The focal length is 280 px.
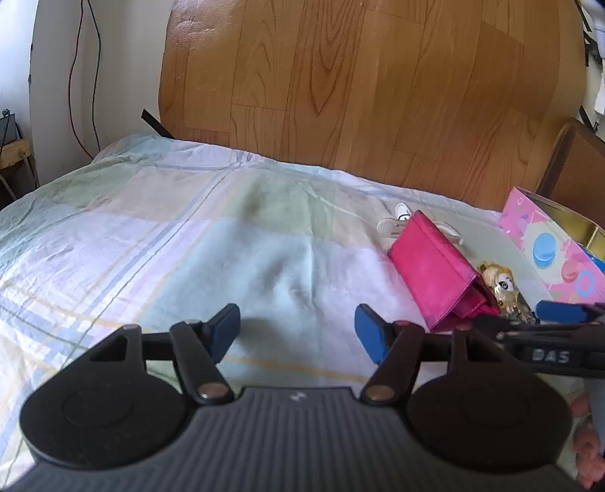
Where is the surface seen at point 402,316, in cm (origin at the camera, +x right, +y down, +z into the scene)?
(7.5, 5.1, 18.4)

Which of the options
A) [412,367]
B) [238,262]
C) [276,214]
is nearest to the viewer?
[412,367]

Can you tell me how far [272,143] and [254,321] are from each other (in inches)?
13.24

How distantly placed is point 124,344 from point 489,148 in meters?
0.520

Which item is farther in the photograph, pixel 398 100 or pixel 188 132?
pixel 188 132

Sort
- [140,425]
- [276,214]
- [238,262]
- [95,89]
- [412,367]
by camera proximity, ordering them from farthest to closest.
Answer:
[95,89] > [276,214] > [238,262] > [412,367] > [140,425]

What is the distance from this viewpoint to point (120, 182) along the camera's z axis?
311mm

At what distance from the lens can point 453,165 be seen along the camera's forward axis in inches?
15.83

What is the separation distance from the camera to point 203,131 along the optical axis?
1.415 ft

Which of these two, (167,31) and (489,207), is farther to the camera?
(489,207)

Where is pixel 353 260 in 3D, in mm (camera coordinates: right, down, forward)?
(48, 14, 231)

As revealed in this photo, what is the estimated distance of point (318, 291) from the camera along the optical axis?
0.640 ft

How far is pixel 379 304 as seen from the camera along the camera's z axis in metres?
0.193

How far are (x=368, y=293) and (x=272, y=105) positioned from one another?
32.6 cm

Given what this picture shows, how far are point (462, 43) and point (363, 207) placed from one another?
12.09 inches

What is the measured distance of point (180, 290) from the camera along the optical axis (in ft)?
0.564

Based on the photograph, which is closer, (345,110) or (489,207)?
(345,110)

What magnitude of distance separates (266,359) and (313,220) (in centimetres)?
16.0

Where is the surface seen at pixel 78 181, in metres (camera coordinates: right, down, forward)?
(-0.296, -0.086, 0.296)

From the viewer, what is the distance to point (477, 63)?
293mm

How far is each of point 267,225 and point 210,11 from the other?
37.0cm

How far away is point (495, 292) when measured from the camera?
0.200 m

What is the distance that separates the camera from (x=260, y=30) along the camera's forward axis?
1.077 ft
